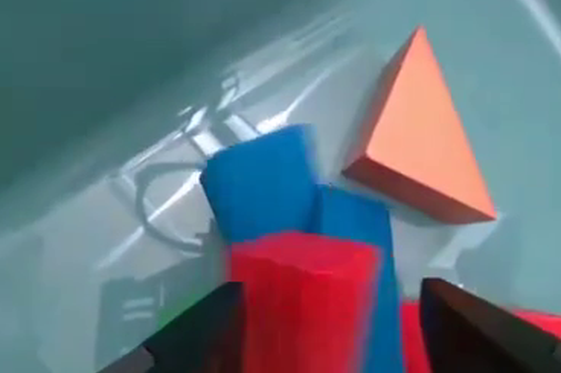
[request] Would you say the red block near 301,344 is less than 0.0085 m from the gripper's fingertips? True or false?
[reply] false
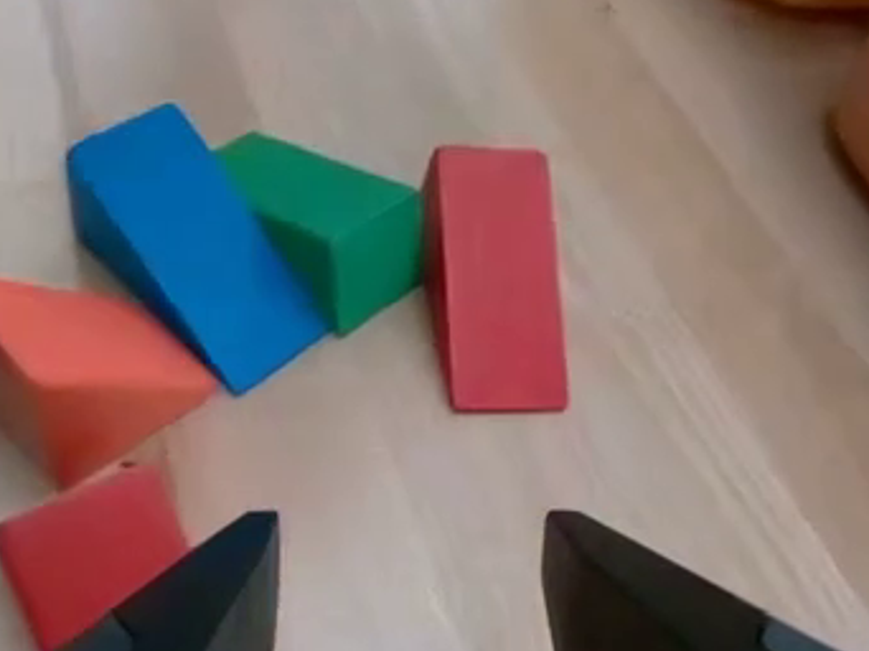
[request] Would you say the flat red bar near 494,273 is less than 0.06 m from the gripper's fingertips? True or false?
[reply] false
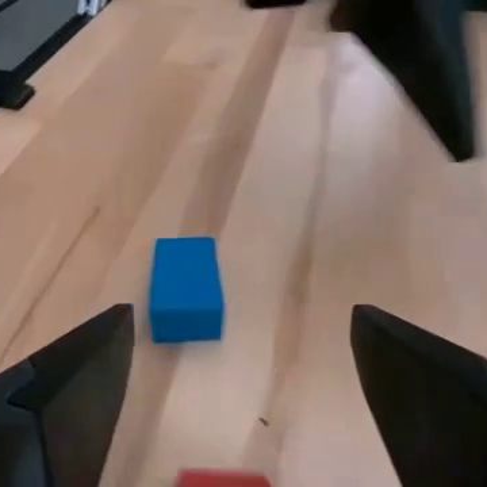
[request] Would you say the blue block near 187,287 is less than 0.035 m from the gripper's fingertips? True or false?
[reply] false
